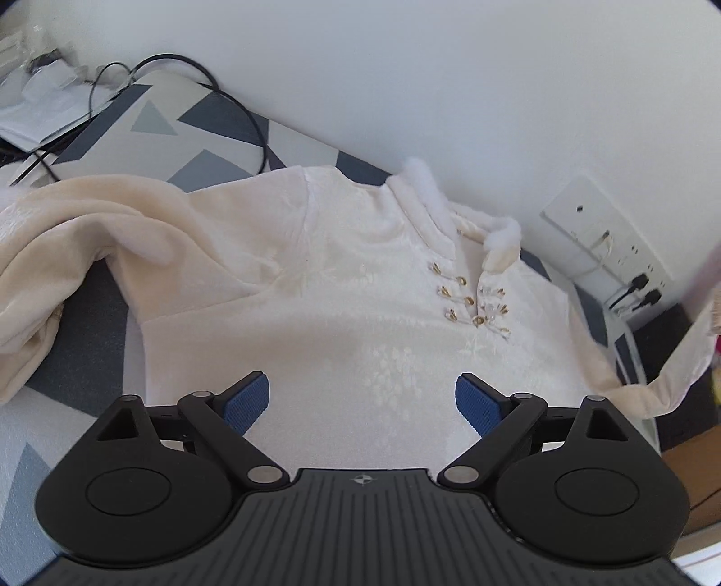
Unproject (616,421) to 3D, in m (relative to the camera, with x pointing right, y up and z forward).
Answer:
(0.071, -0.035, 0.069)

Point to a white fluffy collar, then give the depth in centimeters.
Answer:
(424, 189), 32.2 centimeters

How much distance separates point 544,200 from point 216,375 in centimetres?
45.5

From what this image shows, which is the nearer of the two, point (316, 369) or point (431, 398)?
point (316, 369)

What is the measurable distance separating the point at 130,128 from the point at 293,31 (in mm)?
202

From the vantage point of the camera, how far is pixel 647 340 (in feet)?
1.753

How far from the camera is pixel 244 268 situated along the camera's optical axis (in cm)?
21.5

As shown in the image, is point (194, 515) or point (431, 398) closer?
point (194, 515)

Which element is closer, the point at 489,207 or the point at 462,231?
the point at 462,231

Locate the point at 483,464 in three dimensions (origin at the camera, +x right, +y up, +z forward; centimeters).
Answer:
(2.6, -3.6, 6.3)

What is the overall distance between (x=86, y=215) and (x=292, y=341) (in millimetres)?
148

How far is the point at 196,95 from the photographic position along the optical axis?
0.305 meters

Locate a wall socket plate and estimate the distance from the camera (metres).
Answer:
[604,235], 0.436 metres

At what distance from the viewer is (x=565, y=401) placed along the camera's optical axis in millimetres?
307

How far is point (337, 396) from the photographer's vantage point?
19.9 centimetres

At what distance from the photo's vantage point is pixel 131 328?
0.557ft

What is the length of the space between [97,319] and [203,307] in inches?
2.91

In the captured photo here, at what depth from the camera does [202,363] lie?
0.593ft

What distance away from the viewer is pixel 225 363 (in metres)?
0.188
